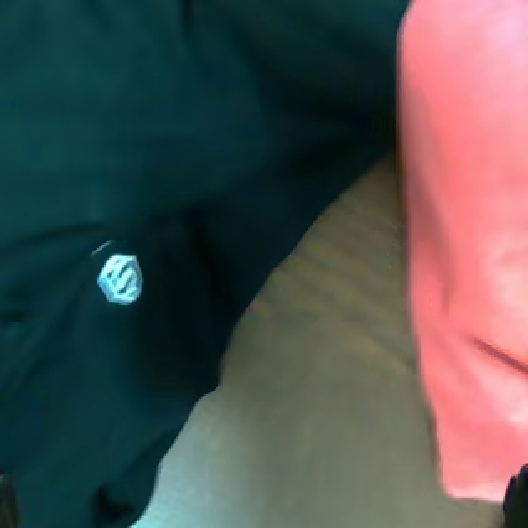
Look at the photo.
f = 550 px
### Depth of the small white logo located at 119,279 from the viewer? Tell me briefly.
Close to 21.7 cm.

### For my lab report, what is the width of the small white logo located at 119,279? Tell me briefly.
1.7 cm, roughly.

